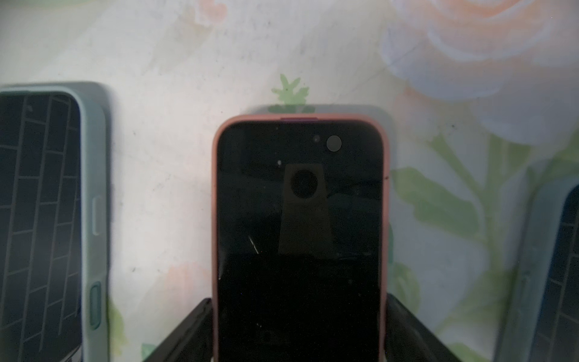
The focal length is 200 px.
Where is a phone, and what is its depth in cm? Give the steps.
Location: (300, 185)
Endpoints: (212, 238), (387, 238)
Size in pixels = 387 - 212 = 175 px
Actual size ≈ 7.3 cm
Distance from the camera = focal length × actual size / size in pixels = 200 × 7.3 / 175 = 8.3 cm
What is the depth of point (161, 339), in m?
0.104
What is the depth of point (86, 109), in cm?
9.6
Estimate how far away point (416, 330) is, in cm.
7.0
